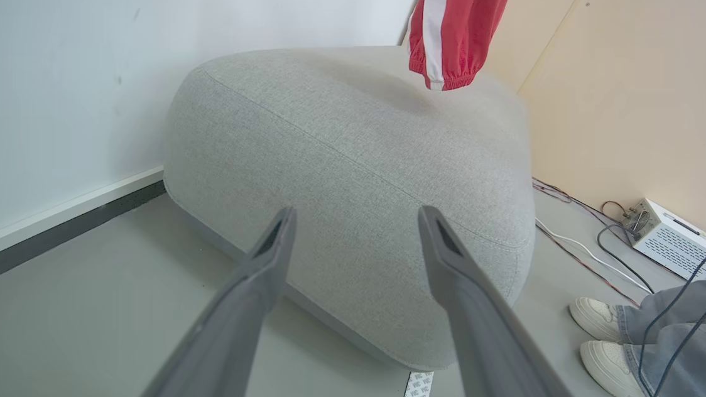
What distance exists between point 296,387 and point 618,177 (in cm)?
144.7

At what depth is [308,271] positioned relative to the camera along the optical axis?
40.3cm

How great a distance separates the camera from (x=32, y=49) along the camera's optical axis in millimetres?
303

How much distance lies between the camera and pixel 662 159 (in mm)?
1123

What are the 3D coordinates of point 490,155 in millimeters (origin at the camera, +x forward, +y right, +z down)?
(437, 199, -62)

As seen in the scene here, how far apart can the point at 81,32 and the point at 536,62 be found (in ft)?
4.397

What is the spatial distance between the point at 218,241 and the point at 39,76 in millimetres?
299

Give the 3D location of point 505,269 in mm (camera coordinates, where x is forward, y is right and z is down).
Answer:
(338, 168, 78)

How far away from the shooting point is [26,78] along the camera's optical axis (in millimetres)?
311

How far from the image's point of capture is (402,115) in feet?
1.393

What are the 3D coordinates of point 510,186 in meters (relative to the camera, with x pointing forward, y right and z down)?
(0.403, 0.209, -0.015)

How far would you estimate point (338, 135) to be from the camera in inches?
14.47

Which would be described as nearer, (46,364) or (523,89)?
(46,364)

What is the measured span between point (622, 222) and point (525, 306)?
3.126 ft

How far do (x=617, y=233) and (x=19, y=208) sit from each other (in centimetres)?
172.8

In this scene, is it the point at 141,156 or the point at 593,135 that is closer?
the point at 141,156

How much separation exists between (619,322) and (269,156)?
0.862 m

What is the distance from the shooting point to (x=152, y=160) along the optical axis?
532 millimetres

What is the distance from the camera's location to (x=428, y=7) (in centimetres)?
34.7

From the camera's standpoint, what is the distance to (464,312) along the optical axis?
71 millimetres

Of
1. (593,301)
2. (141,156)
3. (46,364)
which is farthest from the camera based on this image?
(593,301)

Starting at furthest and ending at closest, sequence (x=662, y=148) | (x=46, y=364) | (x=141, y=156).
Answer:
(x=662, y=148), (x=141, y=156), (x=46, y=364)

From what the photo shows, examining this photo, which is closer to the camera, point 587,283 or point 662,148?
point 587,283
